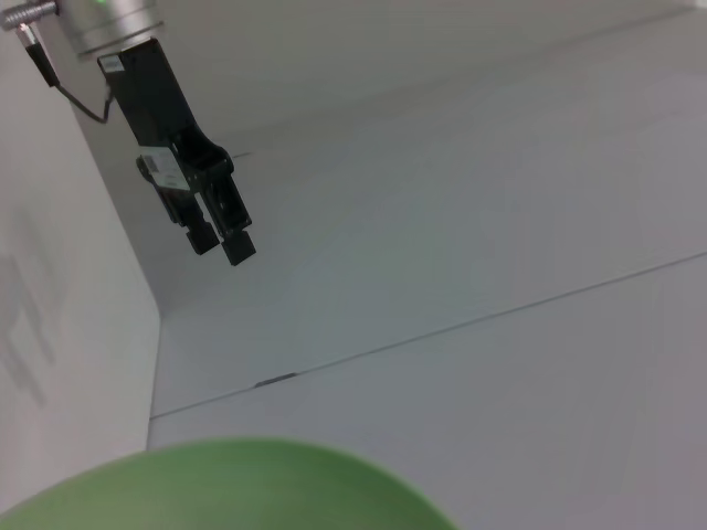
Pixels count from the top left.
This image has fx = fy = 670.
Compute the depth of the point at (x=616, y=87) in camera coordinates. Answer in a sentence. I'd say 103.5 cm.
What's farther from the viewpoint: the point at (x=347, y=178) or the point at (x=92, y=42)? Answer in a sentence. The farther one is the point at (x=347, y=178).
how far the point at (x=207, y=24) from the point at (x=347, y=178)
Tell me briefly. About 37.2 cm apart.
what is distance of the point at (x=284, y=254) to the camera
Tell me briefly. 82.0 cm or so.
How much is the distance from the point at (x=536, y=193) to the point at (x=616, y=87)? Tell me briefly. Just about 34.3 cm.
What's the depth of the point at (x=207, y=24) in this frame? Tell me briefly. Approximately 109.1 cm.
